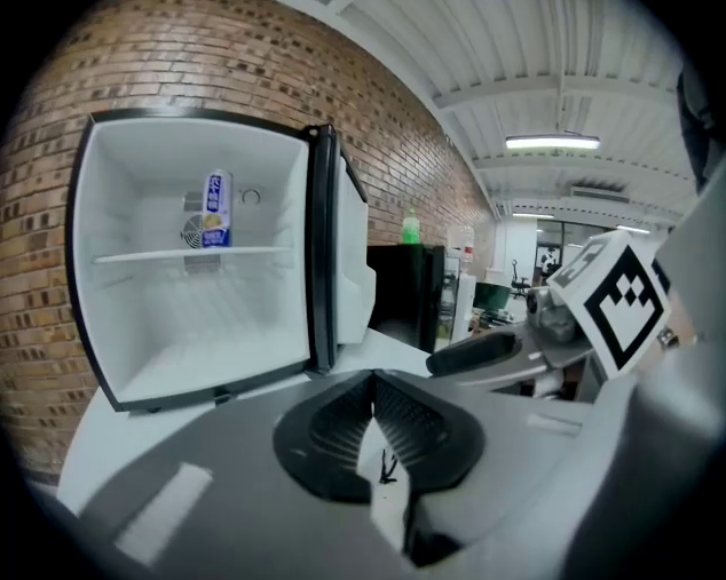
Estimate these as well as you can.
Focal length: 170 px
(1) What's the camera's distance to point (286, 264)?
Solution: 336 millimetres
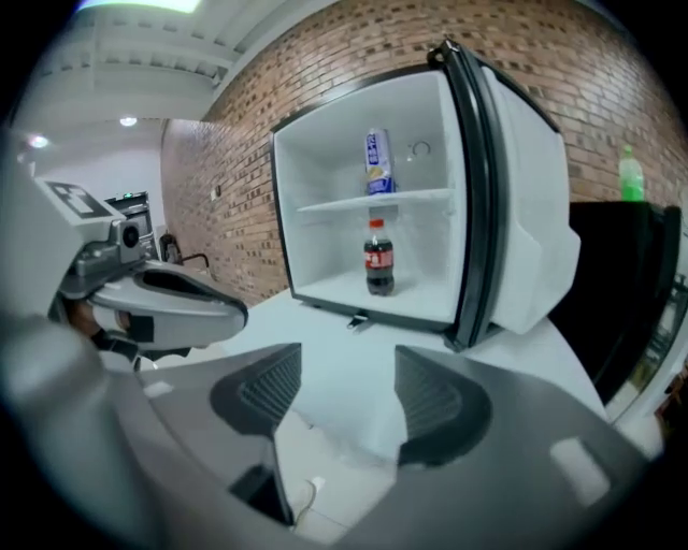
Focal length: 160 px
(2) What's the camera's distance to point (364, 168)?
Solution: 438 millimetres
